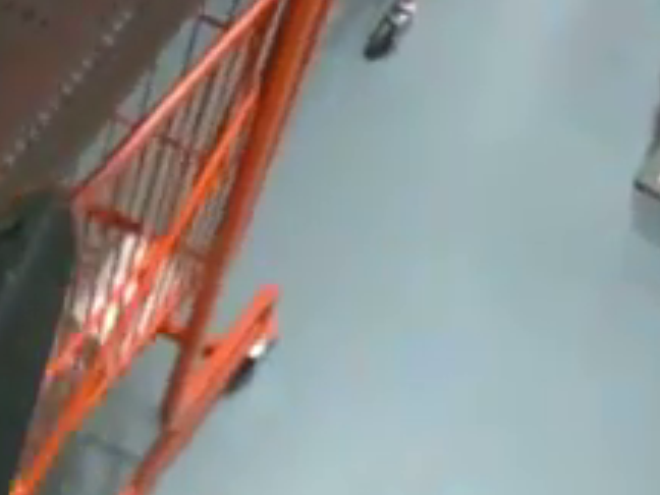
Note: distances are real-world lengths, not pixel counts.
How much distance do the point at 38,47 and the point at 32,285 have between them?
47.4cm

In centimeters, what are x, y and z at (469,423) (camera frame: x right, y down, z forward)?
(18.2, 22.8, 132.3)

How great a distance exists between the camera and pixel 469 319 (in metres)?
1.419

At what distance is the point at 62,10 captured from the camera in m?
0.572

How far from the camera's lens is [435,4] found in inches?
69.88

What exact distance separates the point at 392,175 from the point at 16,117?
40.75 inches

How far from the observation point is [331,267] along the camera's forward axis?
140.6 centimetres

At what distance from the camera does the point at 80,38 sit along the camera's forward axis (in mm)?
565

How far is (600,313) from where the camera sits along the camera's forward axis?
1.486m

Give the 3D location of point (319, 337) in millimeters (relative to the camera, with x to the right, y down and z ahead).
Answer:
(-13, 116, 1338)

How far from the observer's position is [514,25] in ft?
5.921

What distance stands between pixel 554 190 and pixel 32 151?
122.1 centimetres

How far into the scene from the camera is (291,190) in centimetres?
145.8

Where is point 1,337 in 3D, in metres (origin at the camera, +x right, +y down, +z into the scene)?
(-0.032, 0.009, 0.101)

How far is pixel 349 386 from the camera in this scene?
1310 millimetres
